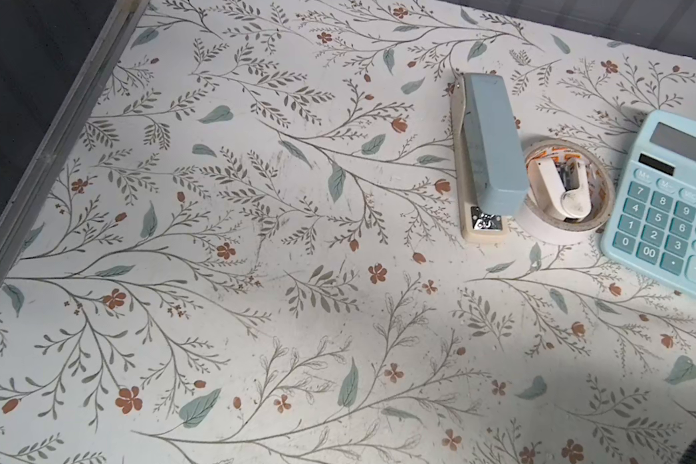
Measured from the camera, the farther of the light blue calculator and the stapler at (492, 185) is the light blue calculator.
The longest visible dimension of the stapler at (492, 185) is 14.2 cm.
